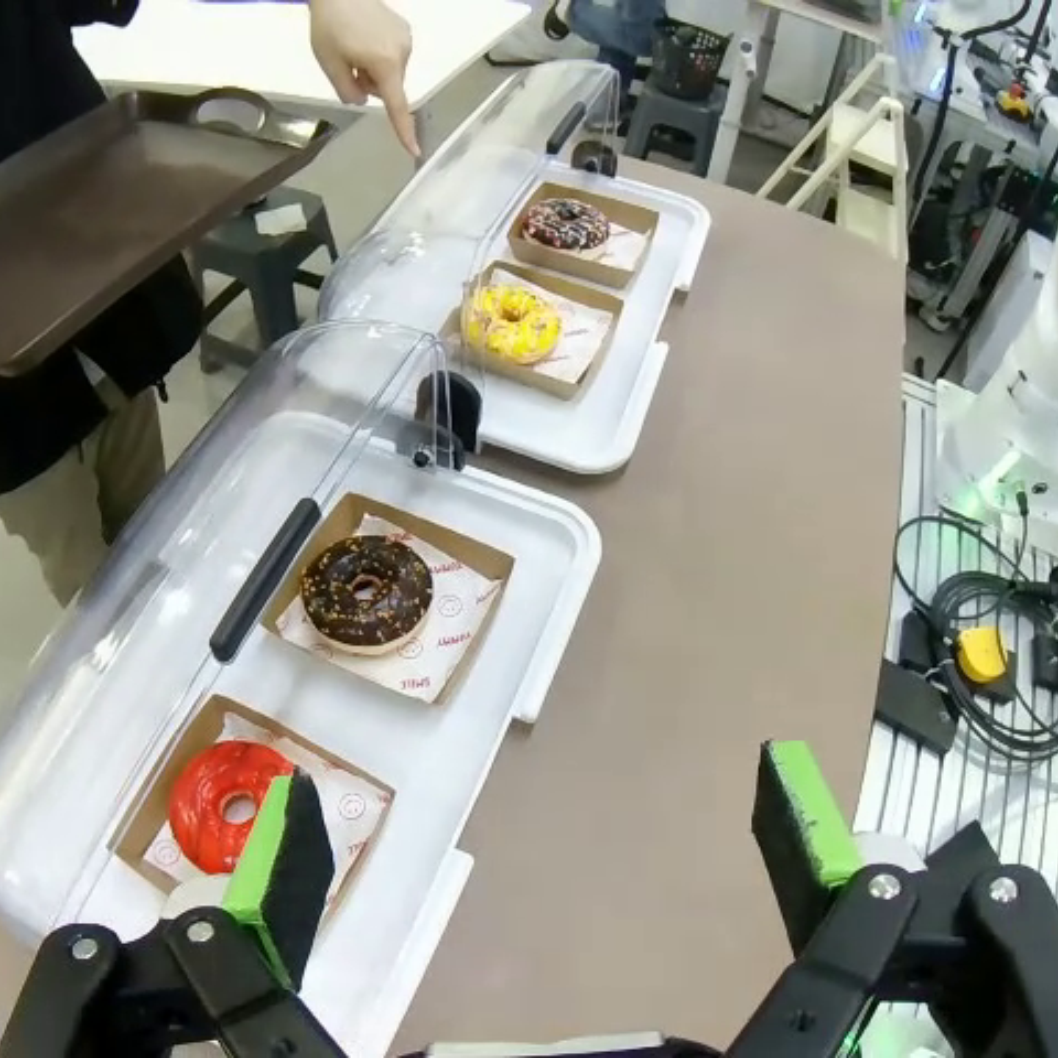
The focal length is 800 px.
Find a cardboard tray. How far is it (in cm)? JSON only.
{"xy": [629, 214], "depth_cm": 85.4}
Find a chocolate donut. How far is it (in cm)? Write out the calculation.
Position in the image: (369, 589)
Edge pixels: (320, 634), (414, 554)
Size in the image = √((414 - 320)² + (634 - 554)²) = 123 px
Physical size ≈ 9.1 cm
Distance = focal length · physical size / size in the image = 800 · 9.1 / 123 = 59.2 cm
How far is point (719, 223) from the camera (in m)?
0.894
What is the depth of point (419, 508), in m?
0.623
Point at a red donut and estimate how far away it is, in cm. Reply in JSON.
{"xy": [232, 770], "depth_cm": 48.3}
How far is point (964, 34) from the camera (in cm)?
155.5
